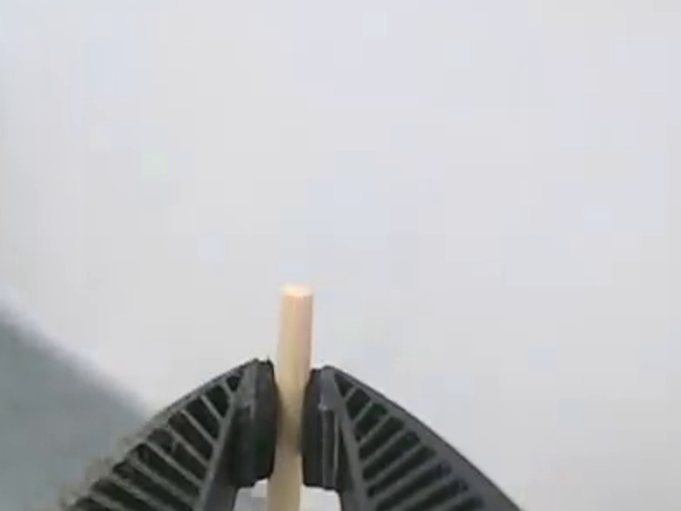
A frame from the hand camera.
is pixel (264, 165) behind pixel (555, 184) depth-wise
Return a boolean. True
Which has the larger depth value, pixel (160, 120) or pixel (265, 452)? Pixel (160, 120).
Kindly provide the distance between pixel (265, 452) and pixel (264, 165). 0.309 m.
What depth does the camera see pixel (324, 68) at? 0.378 m.
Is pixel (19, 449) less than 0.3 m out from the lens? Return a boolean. False
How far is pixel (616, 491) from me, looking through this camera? 0.395 m.
